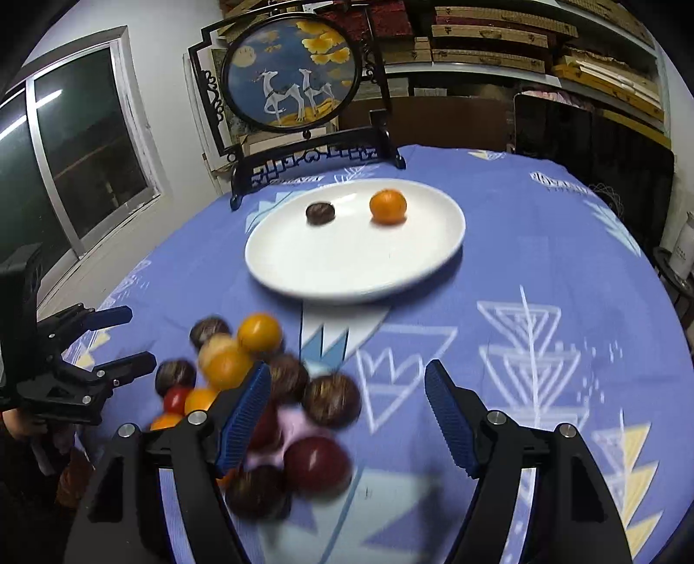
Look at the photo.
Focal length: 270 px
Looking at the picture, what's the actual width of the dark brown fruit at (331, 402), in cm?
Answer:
~4 cm
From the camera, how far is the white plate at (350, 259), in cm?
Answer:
~29 cm
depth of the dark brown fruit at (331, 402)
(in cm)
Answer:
~16 cm
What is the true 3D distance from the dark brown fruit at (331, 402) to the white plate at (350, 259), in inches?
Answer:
~7 in
